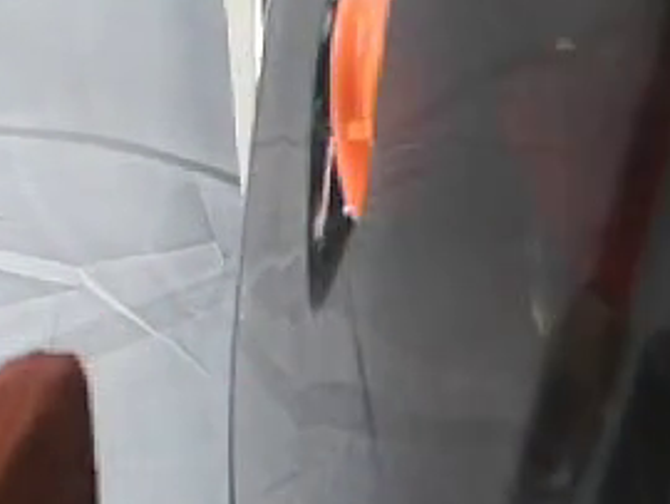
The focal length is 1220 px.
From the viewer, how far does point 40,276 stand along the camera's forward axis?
570 millimetres

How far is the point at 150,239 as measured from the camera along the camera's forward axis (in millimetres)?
581

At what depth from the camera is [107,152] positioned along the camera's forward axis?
1.842 feet

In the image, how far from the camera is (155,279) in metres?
0.59

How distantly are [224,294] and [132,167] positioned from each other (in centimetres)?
7.9

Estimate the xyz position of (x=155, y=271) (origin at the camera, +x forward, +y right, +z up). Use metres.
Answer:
(0.587, -0.086, -0.009)

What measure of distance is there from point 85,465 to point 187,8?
45.5 centimetres

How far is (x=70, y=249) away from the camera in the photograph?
1.871 feet

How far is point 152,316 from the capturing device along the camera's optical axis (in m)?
0.59

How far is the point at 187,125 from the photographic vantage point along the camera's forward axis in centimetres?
56.9

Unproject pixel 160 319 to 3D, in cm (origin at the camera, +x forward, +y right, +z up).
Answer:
(59.5, -8.4, -3.2)

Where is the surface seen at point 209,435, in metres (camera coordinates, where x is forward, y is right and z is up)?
(0.621, -0.062, -0.090)

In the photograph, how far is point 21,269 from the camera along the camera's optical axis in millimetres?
566

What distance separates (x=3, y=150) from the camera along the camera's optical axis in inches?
21.49
